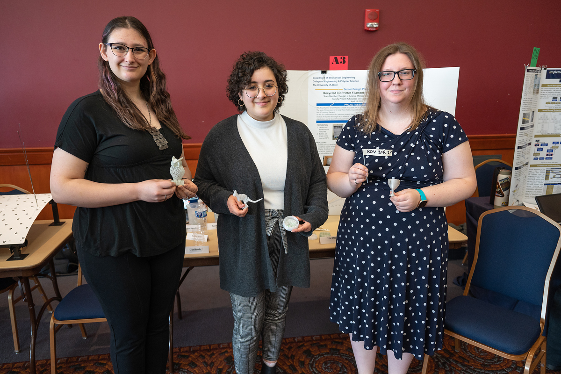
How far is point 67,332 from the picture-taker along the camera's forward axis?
2.42 m

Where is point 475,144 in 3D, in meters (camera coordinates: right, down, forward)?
(2.31, -0.51, 3.99)

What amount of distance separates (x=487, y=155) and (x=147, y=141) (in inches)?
161

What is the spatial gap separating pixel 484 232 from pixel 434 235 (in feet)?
2.46

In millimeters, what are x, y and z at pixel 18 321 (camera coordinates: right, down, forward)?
(-1991, 1021, 2557)

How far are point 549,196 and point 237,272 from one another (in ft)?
7.02

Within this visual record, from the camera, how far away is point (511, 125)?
4.03 metres

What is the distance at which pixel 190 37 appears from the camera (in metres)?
3.35

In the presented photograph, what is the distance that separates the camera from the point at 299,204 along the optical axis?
1.48 m

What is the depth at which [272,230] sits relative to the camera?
147 centimetres

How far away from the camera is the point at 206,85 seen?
3.49 m

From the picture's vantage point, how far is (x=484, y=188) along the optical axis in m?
3.26

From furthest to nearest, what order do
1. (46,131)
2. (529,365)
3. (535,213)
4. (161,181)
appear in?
(46,131), (535,213), (529,365), (161,181)

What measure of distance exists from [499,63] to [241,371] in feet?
13.7

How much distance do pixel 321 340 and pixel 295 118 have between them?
159 cm

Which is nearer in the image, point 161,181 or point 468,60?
point 161,181

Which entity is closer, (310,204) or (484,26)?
(310,204)

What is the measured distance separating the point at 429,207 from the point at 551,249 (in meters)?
0.82

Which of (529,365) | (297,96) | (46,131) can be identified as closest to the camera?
(529,365)

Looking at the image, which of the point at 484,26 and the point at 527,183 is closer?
the point at 527,183

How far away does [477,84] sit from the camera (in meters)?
3.86

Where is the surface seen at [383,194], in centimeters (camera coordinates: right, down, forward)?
(44, 3, 146)

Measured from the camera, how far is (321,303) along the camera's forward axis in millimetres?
2824
